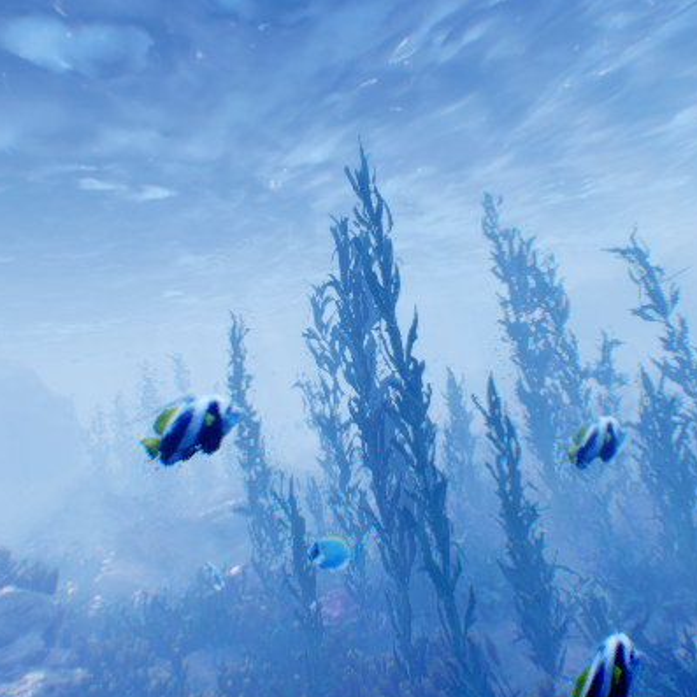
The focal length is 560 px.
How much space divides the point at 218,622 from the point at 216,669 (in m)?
0.98

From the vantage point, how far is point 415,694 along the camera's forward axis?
9.11 meters

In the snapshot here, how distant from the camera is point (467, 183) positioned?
23.9 meters

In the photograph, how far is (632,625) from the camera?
8.97m

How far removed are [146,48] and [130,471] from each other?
2445 cm

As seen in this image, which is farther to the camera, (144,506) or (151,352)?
(151,352)

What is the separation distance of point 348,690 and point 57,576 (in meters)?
6.67

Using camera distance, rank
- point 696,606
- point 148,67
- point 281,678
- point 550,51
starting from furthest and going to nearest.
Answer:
point 550,51 → point 148,67 → point 281,678 → point 696,606

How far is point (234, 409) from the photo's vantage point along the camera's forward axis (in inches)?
149

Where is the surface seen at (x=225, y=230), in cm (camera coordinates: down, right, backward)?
(-519, -535, -2438)

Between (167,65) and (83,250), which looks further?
(83,250)

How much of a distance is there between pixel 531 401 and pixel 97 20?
11.8m

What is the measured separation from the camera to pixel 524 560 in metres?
9.10

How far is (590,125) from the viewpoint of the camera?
64.6ft

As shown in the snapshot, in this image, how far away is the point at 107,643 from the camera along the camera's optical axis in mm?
11663

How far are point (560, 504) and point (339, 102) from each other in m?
11.5

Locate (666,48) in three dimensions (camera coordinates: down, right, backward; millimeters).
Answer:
(-8280, 8739, -14942)

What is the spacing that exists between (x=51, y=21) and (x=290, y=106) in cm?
597

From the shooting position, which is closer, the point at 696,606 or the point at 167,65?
the point at 696,606

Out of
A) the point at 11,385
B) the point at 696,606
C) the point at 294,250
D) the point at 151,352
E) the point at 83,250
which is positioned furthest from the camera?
the point at 151,352

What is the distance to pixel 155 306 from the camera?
38.9 metres

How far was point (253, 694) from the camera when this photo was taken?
10.1 metres

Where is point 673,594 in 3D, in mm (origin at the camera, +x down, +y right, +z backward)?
(4418, 5881, -10303)
